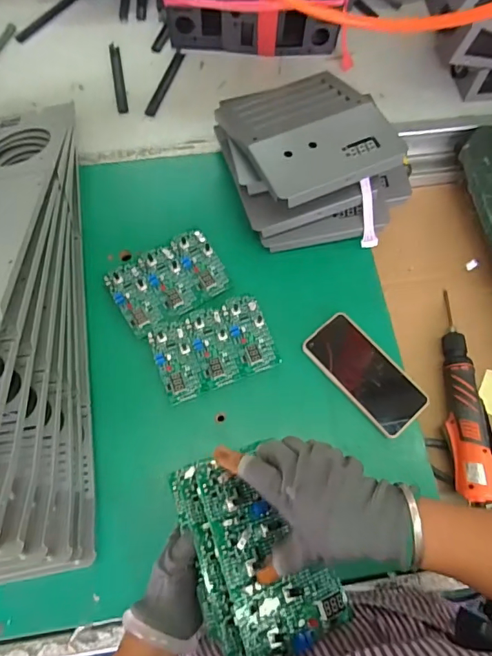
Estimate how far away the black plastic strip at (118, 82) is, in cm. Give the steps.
Endpoints: (113, 43), (123, 114)
Real size ≈ 11.8 cm
Apparent size = √((123 − 113)² + (114 − 43)²) = 72 px
Focal length ≈ 440 px
Depth = focal length × real size ÷ apparent size = 440 × 11.8 ÷ 72 = 72.1 cm
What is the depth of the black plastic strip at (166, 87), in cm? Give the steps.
Endpoints: (181, 52), (148, 116)
Real size ≈ 11.9 cm
Apparent size = √((181 − 148)² + (116 − 52)²) = 72 px
Depth = focal length × real size ÷ apparent size = 440 × 11.9 ÷ 72 = 72.7 cm
